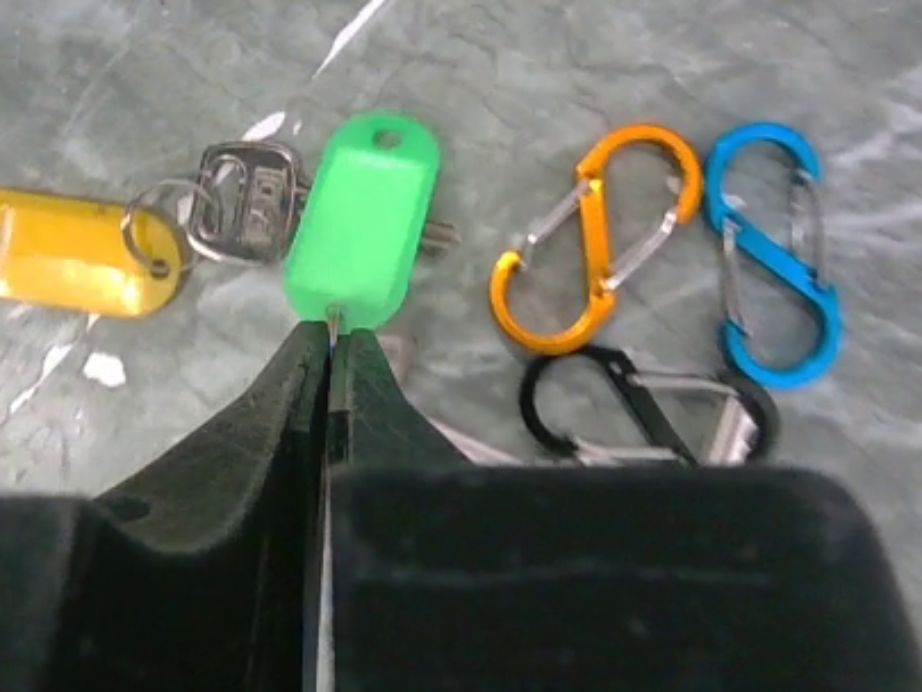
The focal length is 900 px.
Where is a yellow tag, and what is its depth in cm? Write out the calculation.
Pixel: (26, 246)
Opposite edges: (57, 307), (74, 199)
Apparent span = sqrt((74 - 57)^2 + (307 - 199)^2) = 109 px
Actual span: about 2.2 cm
Distance = focal length * actual span / apparent span = 900 * 2.2 / 109 = 18.2 cm
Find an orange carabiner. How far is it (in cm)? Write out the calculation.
Pixel: (608, 274)
Opposite edges: (558, 205), (634, 270)
Apparent span = sqrt((634 - 558)^2 + (270 - 205)^2) = 100 px
Actual span: about 2.0 cm
Distance = focal length * actual span / apparent span = 900 * 2.0 / 100 = 18.0 cm
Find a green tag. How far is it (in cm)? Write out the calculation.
Pixel: (356, 246)
Opposite edges: (307, 205), (419, 236)
Apparent span = sqrt((419 - 307)^2 + (236 - 205)^2) = 116 px
Actual span: about 2.1 cm
Distance = focal length * actual span / apparent span = 900 * 2.1 / 116 = 16.3 cm
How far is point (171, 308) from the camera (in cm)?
18.3
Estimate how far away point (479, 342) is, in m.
0.18
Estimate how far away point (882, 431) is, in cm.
17.8
